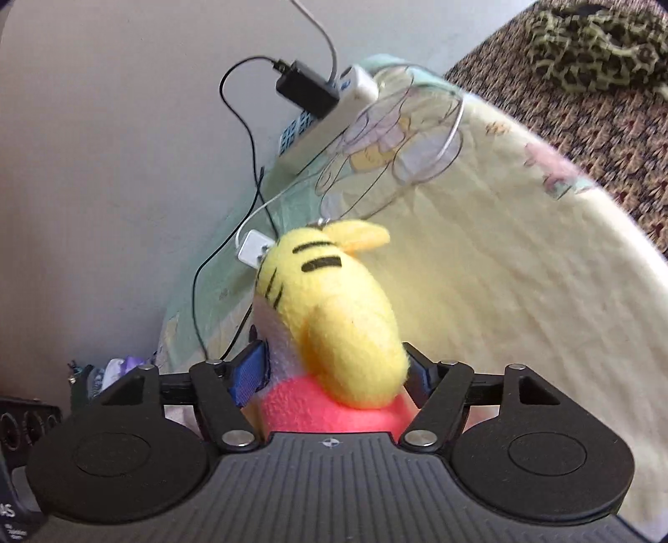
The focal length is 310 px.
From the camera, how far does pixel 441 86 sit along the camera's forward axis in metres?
0.247

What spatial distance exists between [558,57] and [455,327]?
1.270 ft

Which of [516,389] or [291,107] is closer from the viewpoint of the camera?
[516,389]

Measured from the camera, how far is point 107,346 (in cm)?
83.1

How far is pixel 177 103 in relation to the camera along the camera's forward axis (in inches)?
16.61

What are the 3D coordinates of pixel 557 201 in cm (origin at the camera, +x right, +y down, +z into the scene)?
(11.7, -3.7, 12.9)

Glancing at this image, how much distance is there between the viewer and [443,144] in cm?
21.3

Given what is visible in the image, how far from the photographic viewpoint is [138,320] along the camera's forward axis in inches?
30.36

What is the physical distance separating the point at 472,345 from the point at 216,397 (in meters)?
0.121

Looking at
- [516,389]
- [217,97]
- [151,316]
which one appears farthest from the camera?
[151,316]

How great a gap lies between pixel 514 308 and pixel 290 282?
0.104 metres

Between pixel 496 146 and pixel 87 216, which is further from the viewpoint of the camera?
pixel 87 216

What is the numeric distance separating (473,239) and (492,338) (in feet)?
0.191

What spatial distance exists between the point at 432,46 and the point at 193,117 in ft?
1.418

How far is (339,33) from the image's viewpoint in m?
0.390

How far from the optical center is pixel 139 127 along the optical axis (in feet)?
1.411

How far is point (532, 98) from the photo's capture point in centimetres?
29.9

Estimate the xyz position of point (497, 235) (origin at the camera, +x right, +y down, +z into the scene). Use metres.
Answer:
(0.089, -0.020, 0.153)

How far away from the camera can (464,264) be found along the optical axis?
0.163 meters

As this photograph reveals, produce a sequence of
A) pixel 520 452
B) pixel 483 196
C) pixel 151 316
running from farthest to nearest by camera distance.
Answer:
pixel 151 316
pixel 483 196
pixel 520 452

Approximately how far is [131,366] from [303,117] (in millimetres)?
811

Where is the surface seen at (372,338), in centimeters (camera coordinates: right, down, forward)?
(1.2, 2.1, 9.6)

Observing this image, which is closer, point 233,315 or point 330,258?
point 330,258
